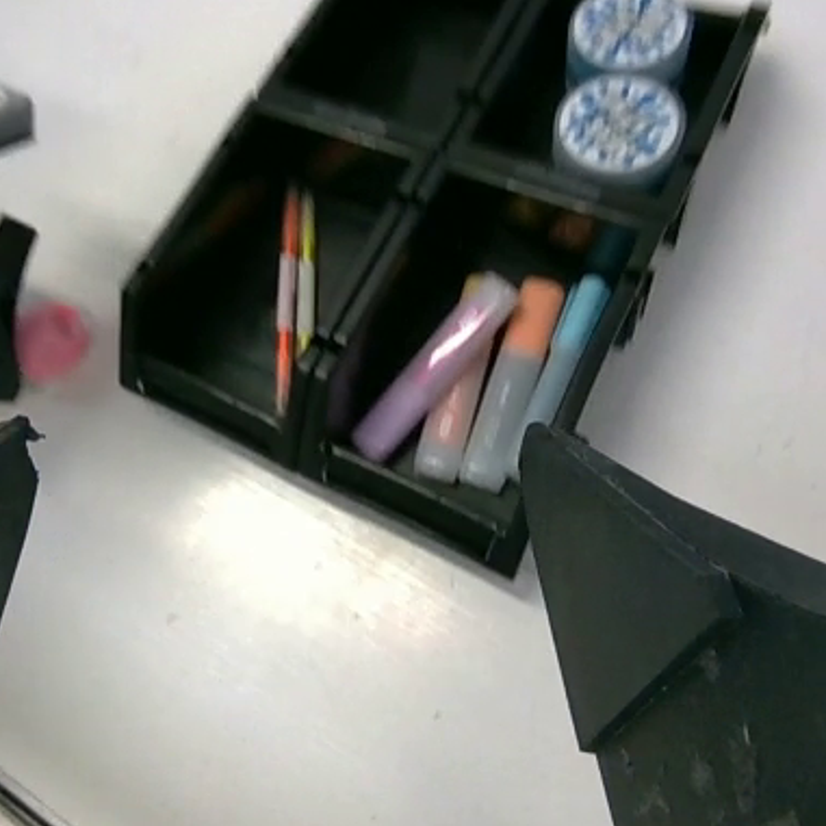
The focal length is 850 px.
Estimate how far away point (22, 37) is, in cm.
68.0
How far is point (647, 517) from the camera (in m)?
0.10
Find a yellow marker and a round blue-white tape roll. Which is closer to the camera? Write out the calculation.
Yellow marker: pixel (304, 204), depth ≈ 53.3 cm
Round blue-white tape roll: pixel (618, 124), depth ≈ 43.3 cm
Compare the depths: 43.3 < 53.3
Closer: round blue-white tape roll
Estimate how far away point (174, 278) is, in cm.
47.6
